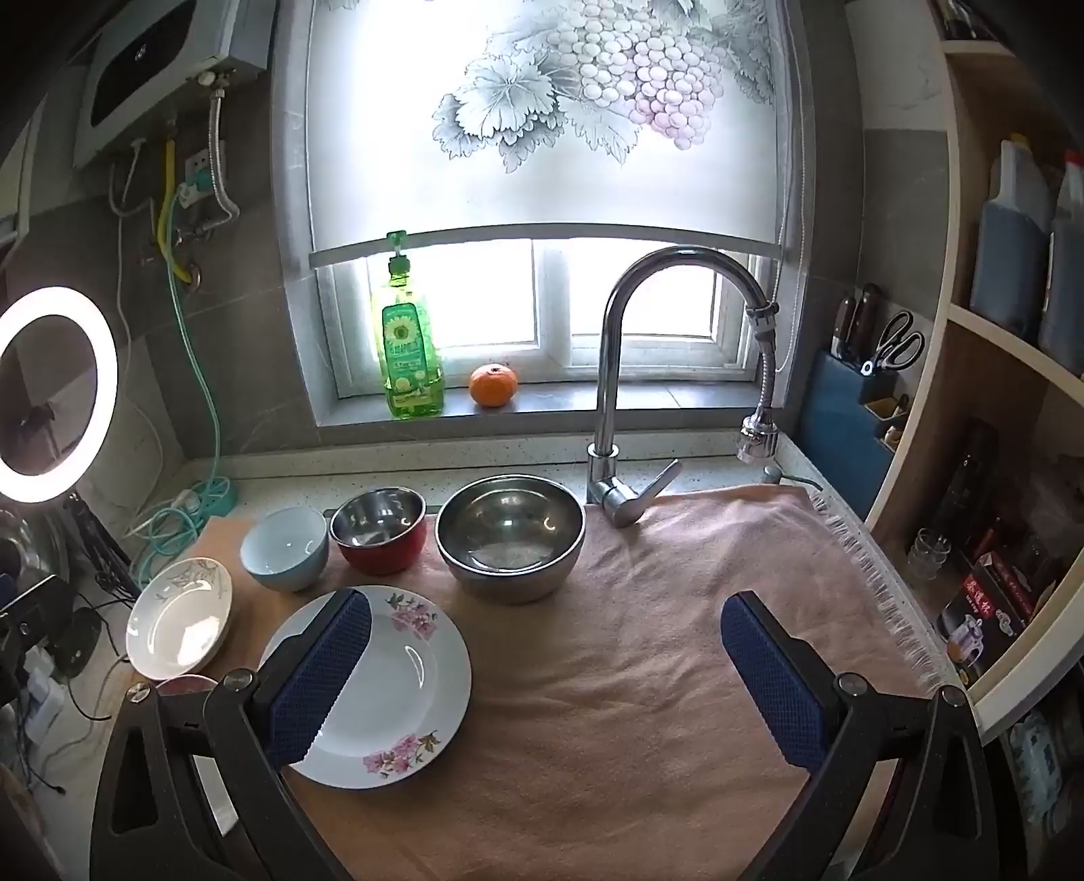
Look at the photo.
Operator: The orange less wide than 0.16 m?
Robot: yes
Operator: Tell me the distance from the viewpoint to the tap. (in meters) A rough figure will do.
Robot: 0.47 m
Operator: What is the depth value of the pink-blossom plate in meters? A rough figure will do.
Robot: 0.29 m
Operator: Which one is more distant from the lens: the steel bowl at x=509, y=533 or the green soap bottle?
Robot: the green soap bottle
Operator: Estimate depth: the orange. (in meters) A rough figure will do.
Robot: 0.62 m
